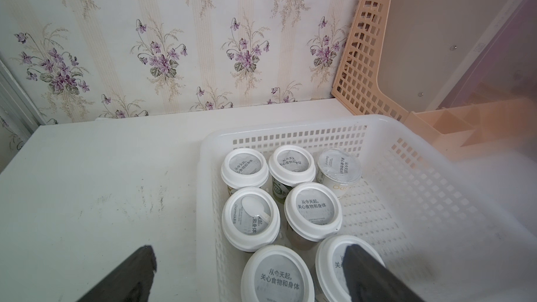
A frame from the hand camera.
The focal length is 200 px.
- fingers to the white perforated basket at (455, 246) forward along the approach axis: 11.5 cm.
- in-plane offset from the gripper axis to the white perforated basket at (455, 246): Right: 27.6 cm and down: 15.0 cm.
